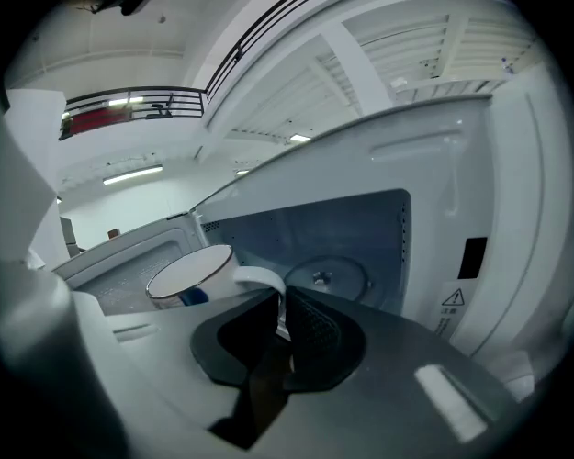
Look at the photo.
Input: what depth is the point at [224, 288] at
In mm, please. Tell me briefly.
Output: Looks like 93 millimetres.
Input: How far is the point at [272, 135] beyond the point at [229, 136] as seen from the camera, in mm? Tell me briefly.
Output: The point at [272, 135] sits 802 millimetres further back.
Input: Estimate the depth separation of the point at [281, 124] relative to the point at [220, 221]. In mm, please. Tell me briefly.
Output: Approximately 2324 millimetres.
